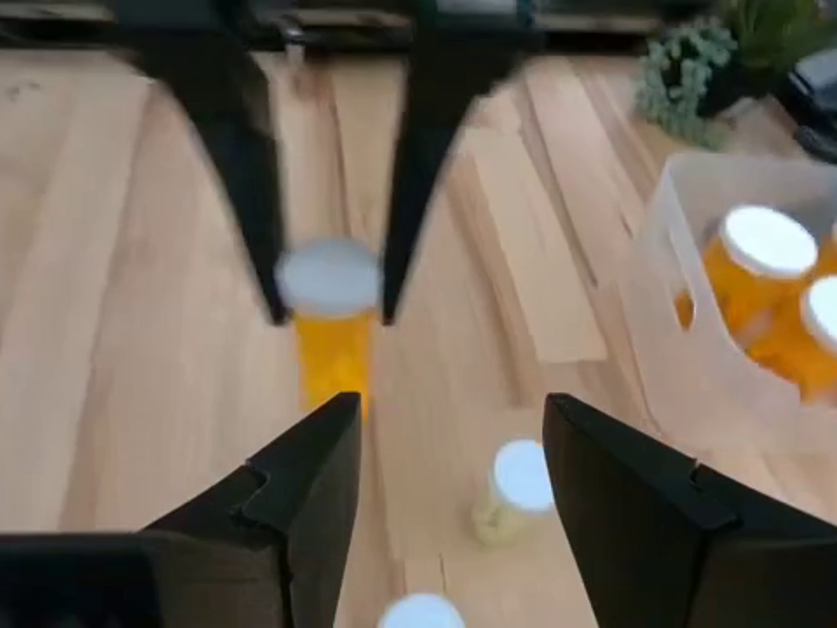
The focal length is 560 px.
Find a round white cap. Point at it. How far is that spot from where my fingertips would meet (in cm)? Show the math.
Where the fingertips would meet: pixel (461, 410), depth ≈ 10.9 cm
Round white cap: pixel (330, 271), depth ≈ 14.3 cm
Ahead = object depth - fingertip depth = 14.3 - 10.9 = 3.4 cm
Right of the fingertips ≈ -3.0 cm
Down from the fingertips ≈ -3.0 cm
Total distance = sqrt(ahead^2 + right^2 + down^2) = sqrt(3.4^2 + (-3.0)^2 + (-3.0)^2) = 5.4 cm
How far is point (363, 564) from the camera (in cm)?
23.6
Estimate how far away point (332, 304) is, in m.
0.139
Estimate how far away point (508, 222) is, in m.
0.367
